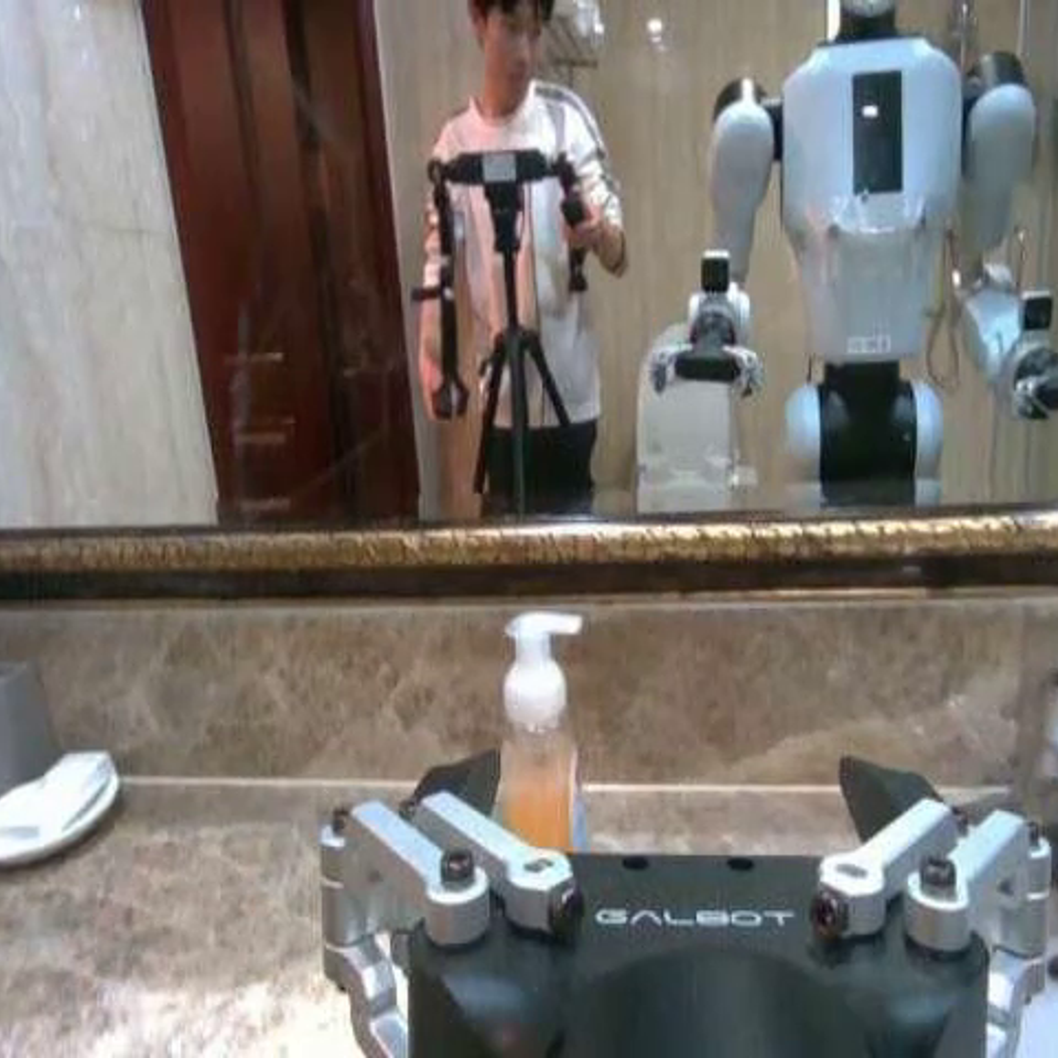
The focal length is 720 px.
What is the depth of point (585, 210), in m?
1.577
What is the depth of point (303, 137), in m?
1.731
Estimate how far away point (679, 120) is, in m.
2.158
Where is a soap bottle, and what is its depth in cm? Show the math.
Position in the image: (534, 781)
Endpoints: (508, 731), (570, 731)
Apparent size = 570 - 508 = 62 px
Physical size ≈ 4.1 cm
Distance from the camera = focal length · physical size / apparent size = 720 · 4.1 / 62 = 47.6 cm
